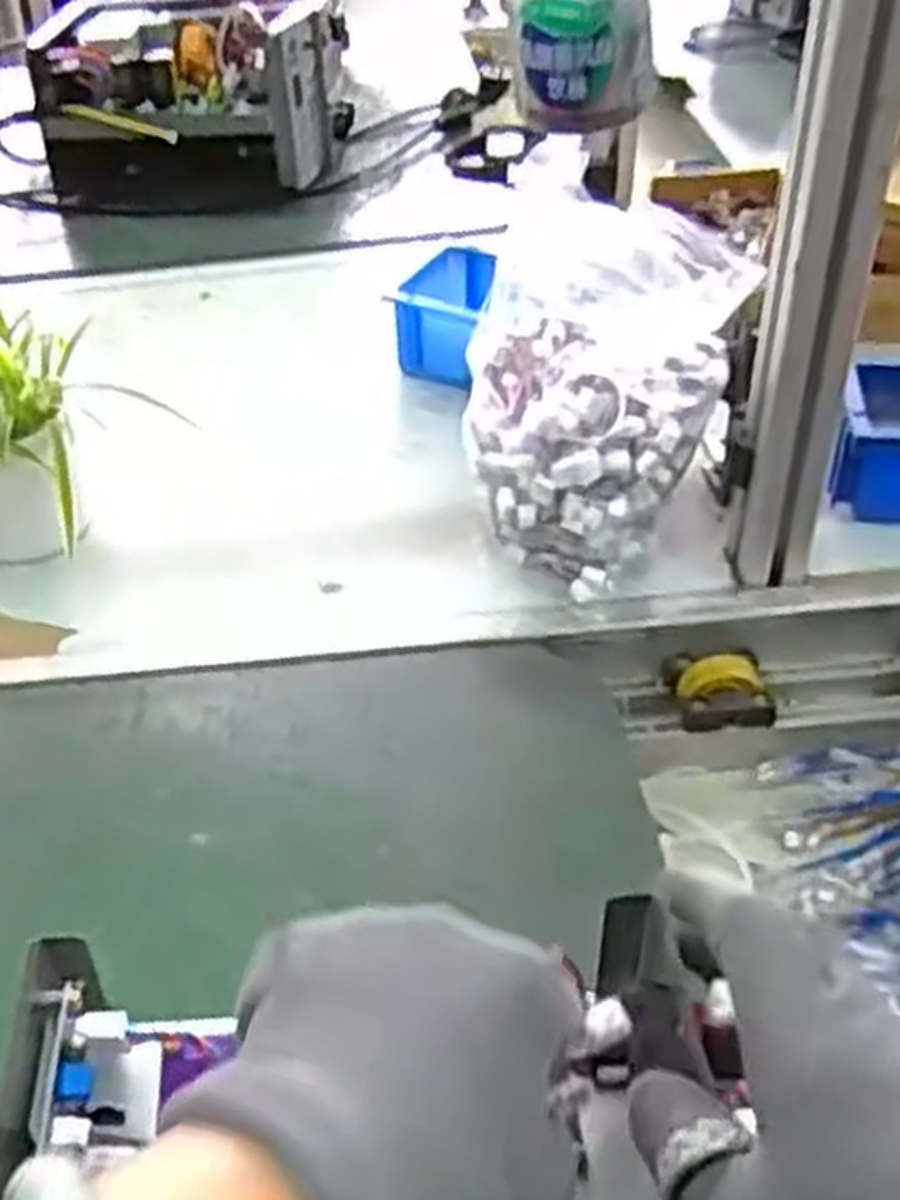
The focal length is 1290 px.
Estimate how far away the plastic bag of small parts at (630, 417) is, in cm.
79.8
